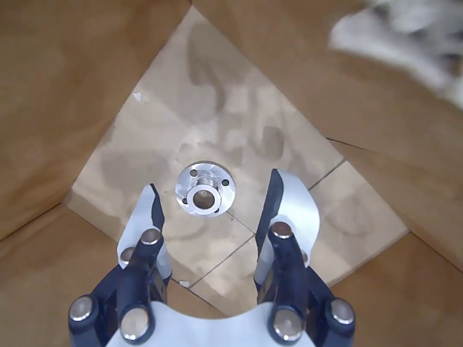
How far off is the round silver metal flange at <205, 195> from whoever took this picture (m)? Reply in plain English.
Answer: In camera coordinates, the round silver metal flange at <205, 195> has a depth of 0.189 metres.
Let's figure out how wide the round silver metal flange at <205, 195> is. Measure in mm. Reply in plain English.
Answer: The round silver metal flange at <205, 195> has a width of 56 millimetres.
